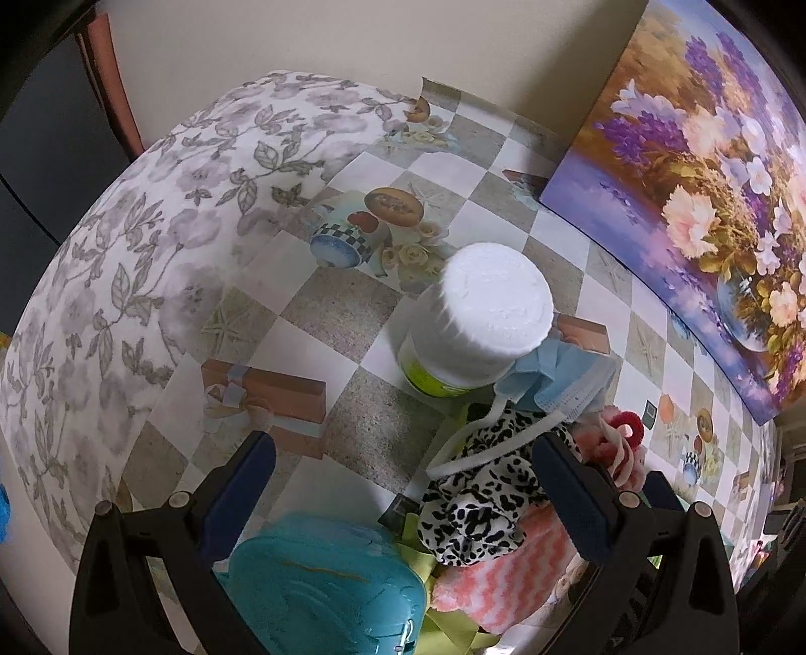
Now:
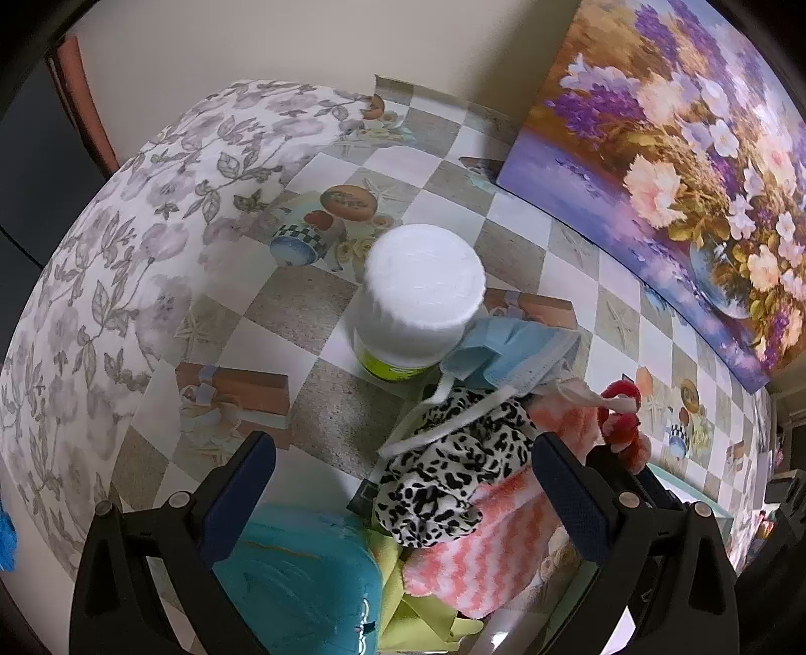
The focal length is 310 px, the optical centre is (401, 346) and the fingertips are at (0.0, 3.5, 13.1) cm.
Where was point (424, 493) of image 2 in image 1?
[476, 514]
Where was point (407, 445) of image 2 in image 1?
[459, 466]
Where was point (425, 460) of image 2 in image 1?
[480, 482]
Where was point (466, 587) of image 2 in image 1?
[494, 604]
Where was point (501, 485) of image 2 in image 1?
[544, 507]
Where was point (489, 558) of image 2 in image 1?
[517, 575]
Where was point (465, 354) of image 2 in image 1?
[519, 377]
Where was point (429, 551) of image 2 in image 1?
[466, 568]
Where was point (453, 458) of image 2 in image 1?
[505, 480]
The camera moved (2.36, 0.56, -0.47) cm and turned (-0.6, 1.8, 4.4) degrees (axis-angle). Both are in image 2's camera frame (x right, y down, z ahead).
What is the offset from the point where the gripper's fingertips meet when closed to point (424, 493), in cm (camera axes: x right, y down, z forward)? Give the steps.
In image 1: (476, 514)
Lens distortion: too large to triangulate
Estimated depth ≈ 12.5 cm
Right of the camera ≈ 1.0 cm
Down from the camera ≈ 6.5 cm
From the fingertips = (right, down, depth) - fingertips = (1.0, 6.5, 12.5) - (0.0, 3.5, 13.1) = (1.0, 3.0, -0.6) cm
Would closing now pinch that exact spot? no
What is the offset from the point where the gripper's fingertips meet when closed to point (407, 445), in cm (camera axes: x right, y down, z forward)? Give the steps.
In image 1: (459, 466)
Lens distortion: too large to triangulate
Estimated depth ≈ 14.0 cm
Right of the camera ≈ 0.3 cm
Down from the camera ≈ 4.7 cm
From the fingertips = (right, down, depth) - fingertips = (0.3, 4.7, 14.0) - (0.0, 3.5, 13.1) = (0.3, 1.2, 0.9) cm
Would closing now pinch that exact spot? maybe
